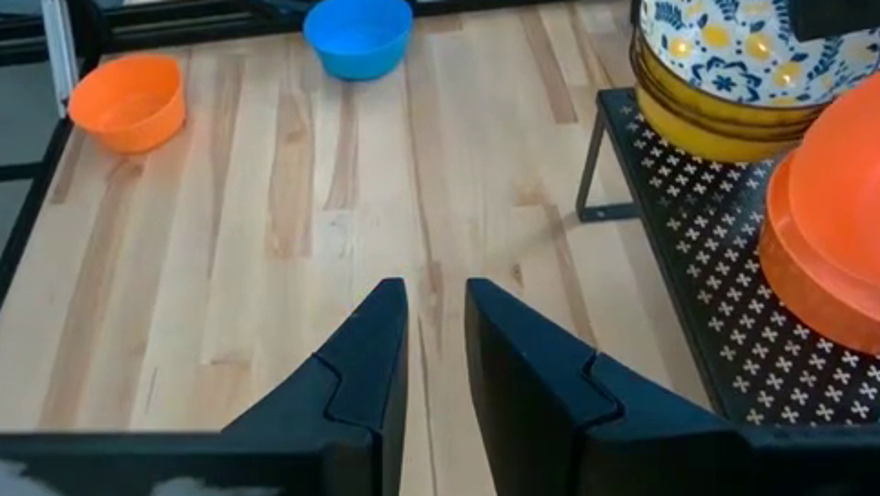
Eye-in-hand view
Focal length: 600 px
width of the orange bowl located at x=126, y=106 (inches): 4.7
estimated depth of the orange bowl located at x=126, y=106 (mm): 644
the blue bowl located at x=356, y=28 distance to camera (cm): 68.7
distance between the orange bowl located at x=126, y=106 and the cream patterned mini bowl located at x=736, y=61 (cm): 57.6
